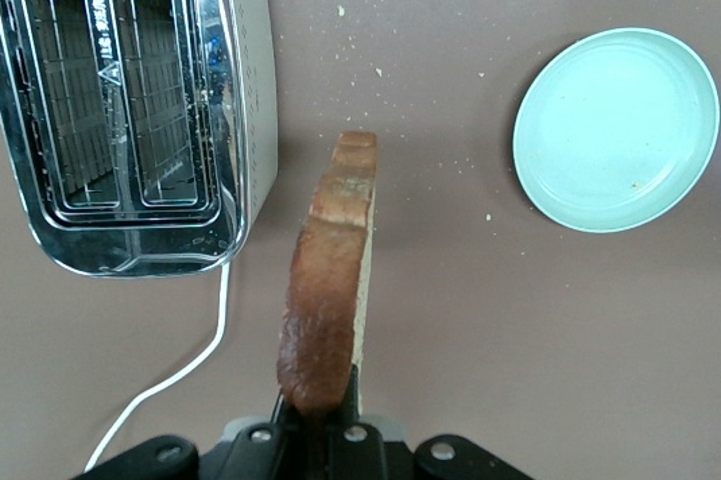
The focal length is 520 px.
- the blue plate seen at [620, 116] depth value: 512 mm
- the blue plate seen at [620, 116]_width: 199 mm
